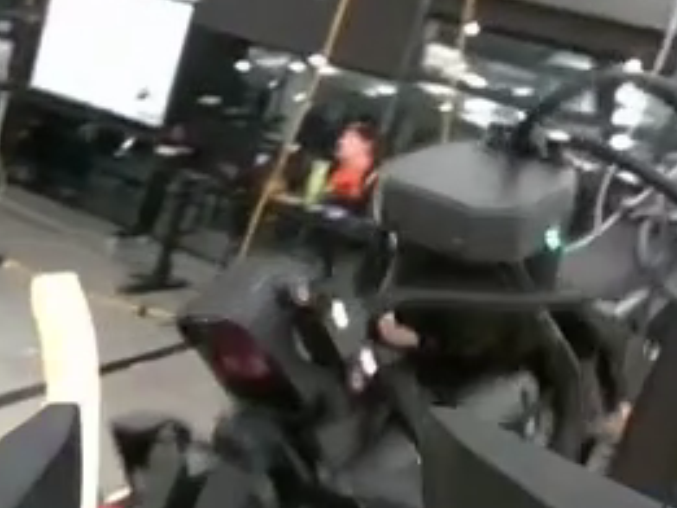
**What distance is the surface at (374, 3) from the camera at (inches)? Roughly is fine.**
About 179 in

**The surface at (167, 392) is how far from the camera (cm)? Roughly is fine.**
About 318 cm

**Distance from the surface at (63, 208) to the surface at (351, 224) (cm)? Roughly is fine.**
About 235 cm

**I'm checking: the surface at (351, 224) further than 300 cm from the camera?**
Yes

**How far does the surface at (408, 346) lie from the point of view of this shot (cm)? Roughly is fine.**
About 29 cm

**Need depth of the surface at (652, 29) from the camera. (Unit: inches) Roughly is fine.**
About 165 in

